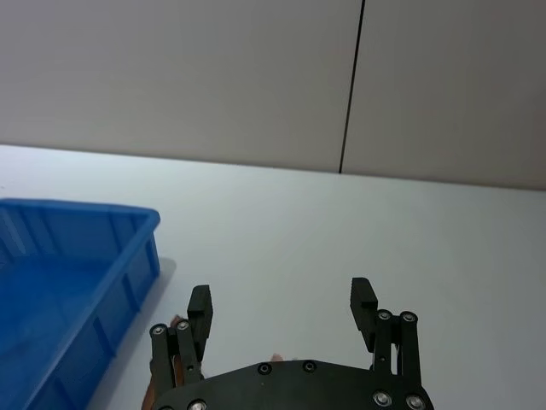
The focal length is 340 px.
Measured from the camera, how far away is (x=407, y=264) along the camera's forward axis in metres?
0.385

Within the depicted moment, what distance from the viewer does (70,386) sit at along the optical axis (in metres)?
0.223

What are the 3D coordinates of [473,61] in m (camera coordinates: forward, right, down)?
(0.442, 0.267, -0.190)

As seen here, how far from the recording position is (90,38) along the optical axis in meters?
0.507

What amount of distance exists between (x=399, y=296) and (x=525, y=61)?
1.155ft

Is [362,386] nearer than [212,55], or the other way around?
[362,386]

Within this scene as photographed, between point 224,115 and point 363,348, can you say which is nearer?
point 363,348

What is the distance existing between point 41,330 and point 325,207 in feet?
1.147

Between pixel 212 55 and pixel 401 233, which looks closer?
pixel 401 233

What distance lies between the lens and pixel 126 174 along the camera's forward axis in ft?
1.775

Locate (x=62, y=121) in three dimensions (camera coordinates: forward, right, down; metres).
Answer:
(0.591, -0.371, -0.148)

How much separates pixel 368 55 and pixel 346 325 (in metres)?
0.356

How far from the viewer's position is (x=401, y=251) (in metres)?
0.403

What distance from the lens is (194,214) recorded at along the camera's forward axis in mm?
454

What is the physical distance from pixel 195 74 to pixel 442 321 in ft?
1.515

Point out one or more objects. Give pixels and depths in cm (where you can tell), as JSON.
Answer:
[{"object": "pink doll", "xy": [148, 398]}, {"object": "box", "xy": [67, 282], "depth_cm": 34.2}]

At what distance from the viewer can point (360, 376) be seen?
106mm

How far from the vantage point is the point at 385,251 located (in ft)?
1.318
